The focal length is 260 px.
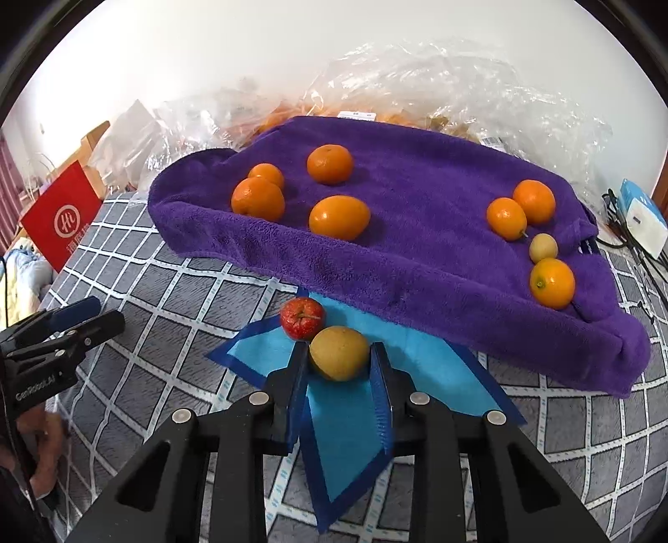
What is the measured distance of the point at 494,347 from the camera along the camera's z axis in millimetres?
113

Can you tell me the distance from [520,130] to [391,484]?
0.38 metres

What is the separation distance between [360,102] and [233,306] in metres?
0.31

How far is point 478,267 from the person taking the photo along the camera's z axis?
149 millimetres

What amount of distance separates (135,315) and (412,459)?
0.20 m

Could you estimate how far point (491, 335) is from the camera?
0.11 metres

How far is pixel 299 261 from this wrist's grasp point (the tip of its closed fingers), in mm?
54

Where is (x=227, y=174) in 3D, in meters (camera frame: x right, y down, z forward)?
(-0.097, -0.096, 0.196)

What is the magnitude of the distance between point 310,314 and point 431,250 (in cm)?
9.0

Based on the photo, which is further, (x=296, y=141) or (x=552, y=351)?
(x=296, y=141)

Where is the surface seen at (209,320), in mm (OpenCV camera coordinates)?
(-80, 22, 143)

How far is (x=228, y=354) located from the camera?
0.420ft

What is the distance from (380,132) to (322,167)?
0.10 m

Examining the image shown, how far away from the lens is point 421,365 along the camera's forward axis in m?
0.12

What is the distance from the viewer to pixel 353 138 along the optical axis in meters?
0.26

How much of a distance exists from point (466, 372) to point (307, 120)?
11.90 inches

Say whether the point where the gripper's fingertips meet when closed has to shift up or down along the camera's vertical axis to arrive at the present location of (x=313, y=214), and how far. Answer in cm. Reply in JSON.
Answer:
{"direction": "up", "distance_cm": 7.9}

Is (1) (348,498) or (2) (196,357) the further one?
(2) (196,357)

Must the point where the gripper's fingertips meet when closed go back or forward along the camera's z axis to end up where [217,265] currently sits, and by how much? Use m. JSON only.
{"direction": "forward", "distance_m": 0.040}

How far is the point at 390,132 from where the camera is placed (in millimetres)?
241

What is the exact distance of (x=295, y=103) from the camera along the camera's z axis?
1.022 feet

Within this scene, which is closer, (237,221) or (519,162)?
(237,221)

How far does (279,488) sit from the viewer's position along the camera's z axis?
8.5cm

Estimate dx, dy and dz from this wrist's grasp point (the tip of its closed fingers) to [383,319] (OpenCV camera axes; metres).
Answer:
(0.023, -0.018, 0.007)

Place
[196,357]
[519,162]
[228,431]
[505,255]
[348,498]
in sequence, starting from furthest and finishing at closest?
[519,162] > [505,255] > [196,357] > [348,498] > [228,431]

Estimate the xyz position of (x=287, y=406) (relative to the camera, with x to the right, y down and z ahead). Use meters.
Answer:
(-0.016, 0.039, 0.075)

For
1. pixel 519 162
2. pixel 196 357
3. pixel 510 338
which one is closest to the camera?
pixel 510 338
